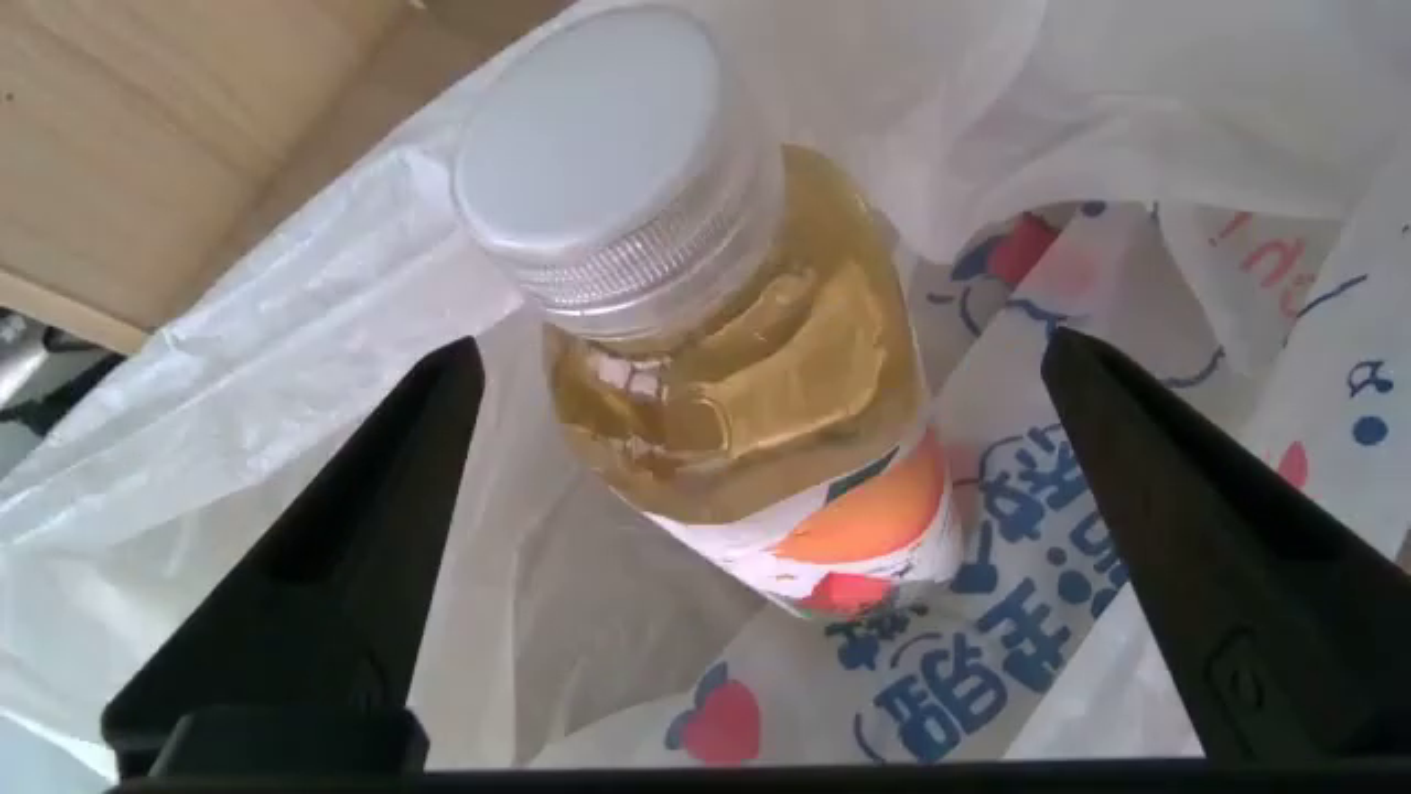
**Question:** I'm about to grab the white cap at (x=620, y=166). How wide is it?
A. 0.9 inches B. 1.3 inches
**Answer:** B

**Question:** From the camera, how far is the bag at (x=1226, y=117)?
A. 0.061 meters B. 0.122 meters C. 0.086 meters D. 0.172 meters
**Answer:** D

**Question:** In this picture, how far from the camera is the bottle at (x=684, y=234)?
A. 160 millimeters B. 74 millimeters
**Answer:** B

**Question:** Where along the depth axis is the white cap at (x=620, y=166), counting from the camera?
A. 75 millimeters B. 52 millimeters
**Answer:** A

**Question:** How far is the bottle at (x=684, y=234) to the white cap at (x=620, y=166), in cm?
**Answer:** 1.0 centimeters

